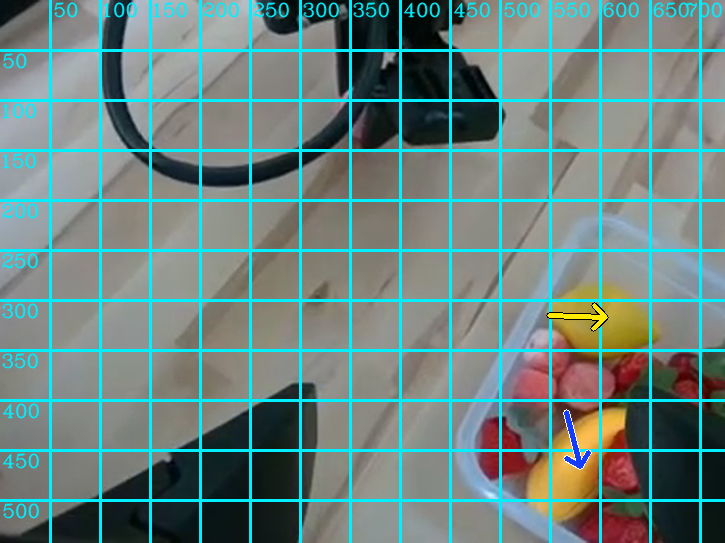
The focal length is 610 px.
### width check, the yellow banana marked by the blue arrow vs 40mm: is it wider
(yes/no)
no

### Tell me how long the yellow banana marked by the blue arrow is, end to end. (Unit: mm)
66mm

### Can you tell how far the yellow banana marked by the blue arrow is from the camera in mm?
304mm

